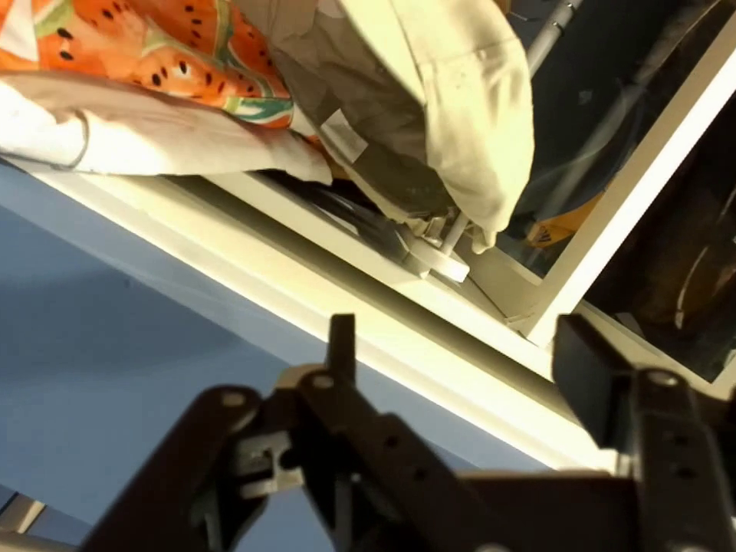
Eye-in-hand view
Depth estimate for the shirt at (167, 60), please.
28.9 centimetres
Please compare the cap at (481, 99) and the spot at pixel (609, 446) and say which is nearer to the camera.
the spot at pixel (609, 446)
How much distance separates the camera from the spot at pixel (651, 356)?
58.6 centimetres
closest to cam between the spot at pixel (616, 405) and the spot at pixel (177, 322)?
the spot at pixel (616, 405)
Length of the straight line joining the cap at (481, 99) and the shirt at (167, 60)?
16.1 centimetres
